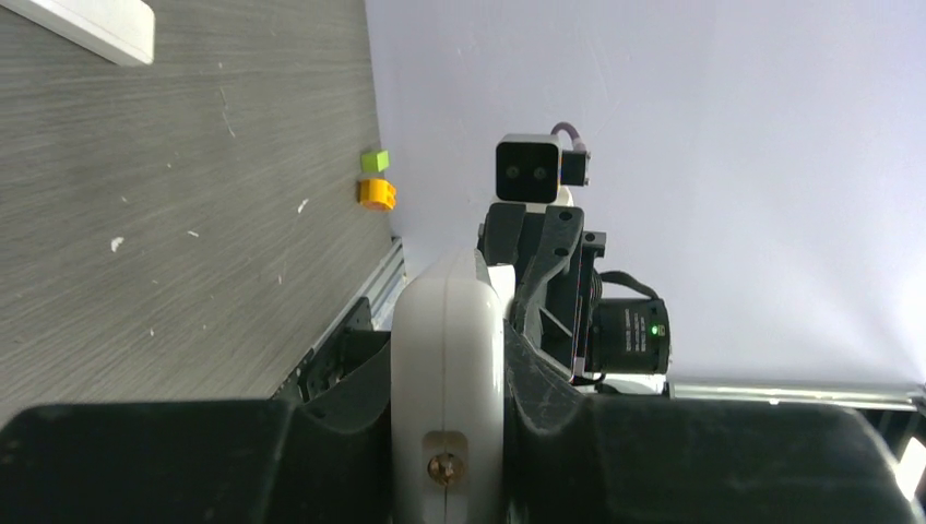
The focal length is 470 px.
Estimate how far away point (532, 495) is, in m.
0.064
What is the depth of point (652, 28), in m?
0.670
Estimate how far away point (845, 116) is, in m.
0.686
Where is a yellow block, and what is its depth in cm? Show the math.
Location: (377, 191)
Edges: (359, 194), (395, 194)
Size in the image = 395 - 359 = 36 px
Physical size: about 5.1 cm
Distance from the camera = focal length * physical size / size in the image = 470 * 5.1 / 36 = 66.6 cm
